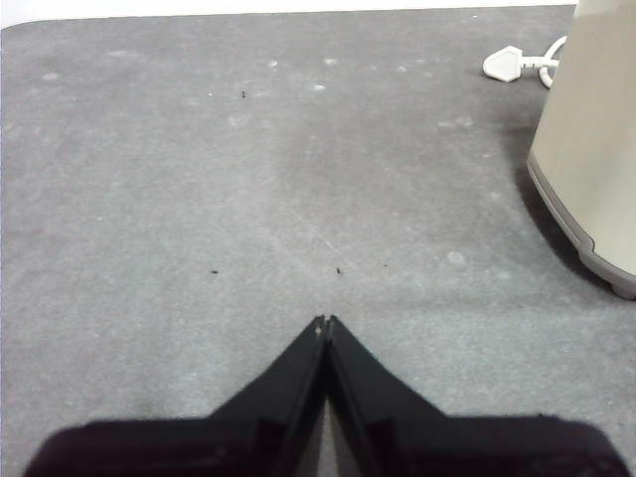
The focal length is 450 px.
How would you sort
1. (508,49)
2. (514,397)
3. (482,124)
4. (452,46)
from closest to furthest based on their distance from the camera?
(514,397), (482,124), (508,49), (452,46)

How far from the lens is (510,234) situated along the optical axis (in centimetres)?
28.9

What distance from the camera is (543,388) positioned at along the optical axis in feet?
0.68

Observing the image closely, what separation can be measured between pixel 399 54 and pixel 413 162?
236mm

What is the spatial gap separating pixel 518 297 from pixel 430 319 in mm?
52

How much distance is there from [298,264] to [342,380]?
178 millimetres

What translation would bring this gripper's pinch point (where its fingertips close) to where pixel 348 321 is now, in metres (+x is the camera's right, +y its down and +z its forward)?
(0.012, 0.017, 0.105)

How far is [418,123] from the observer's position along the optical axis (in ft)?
1.32

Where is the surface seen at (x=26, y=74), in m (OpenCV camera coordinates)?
(-0.326, -0.180, 0.492)

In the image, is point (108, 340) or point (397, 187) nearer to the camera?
point (108, 340)

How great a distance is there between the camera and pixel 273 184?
1.093 feet

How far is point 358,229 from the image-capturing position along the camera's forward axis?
0.965ft

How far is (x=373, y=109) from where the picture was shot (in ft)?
1.39

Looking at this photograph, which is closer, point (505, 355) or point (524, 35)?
point (505, 355)

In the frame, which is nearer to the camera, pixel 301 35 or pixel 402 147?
pixel 402 147

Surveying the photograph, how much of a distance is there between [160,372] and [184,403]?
0.073ft

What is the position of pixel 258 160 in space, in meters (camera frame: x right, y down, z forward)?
(-0.053, -0.063, 0.359)

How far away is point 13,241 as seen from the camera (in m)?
0.29

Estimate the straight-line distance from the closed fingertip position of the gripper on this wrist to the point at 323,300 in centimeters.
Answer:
11.6

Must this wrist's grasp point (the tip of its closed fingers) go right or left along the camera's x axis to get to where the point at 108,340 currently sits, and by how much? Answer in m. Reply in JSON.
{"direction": "left", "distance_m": 0.109}

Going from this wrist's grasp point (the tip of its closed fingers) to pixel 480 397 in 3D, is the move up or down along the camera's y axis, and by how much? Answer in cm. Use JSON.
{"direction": "down", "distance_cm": 4.5}

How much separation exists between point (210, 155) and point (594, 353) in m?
0.29

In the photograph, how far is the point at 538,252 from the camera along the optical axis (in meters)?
0.28

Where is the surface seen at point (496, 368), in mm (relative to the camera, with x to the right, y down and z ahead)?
(81, 62, 216)

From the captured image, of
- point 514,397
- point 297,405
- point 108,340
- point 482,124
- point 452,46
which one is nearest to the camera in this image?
point 297,405

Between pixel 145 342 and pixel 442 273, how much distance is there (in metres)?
0.17

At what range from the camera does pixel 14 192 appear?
327mm
